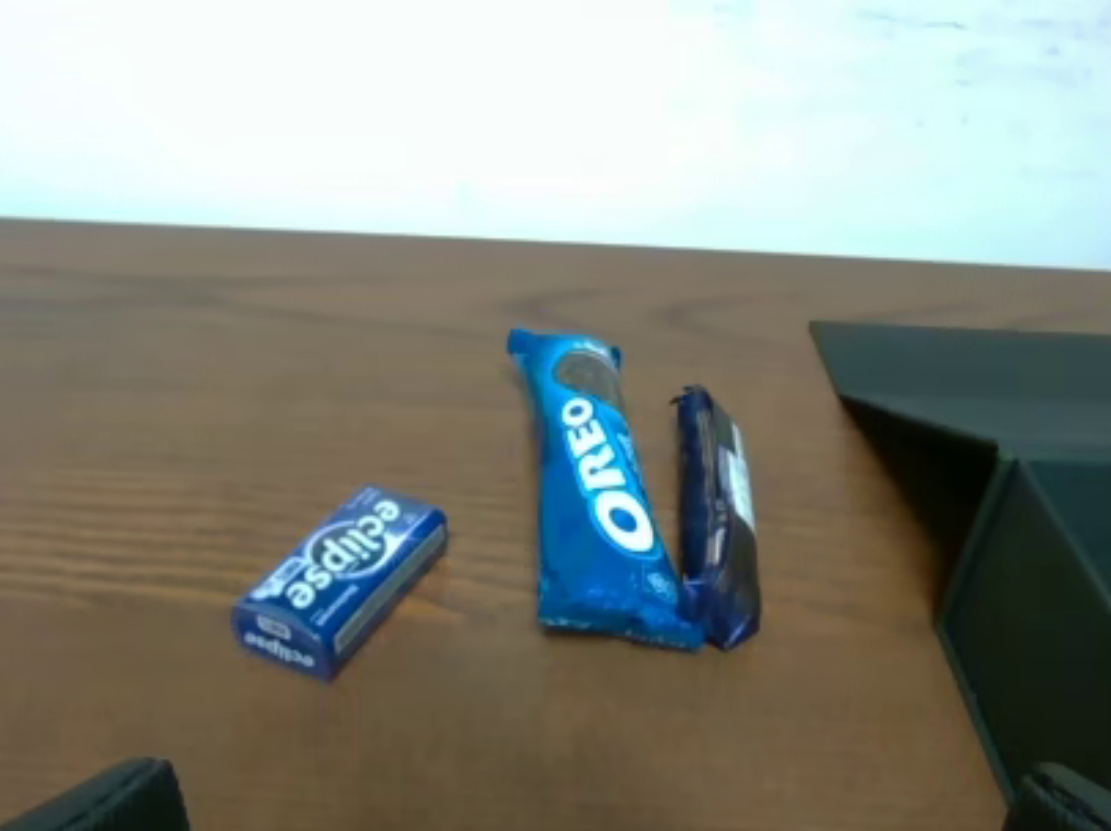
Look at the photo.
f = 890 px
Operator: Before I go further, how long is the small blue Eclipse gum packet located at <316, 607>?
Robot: About 75 millimetres.
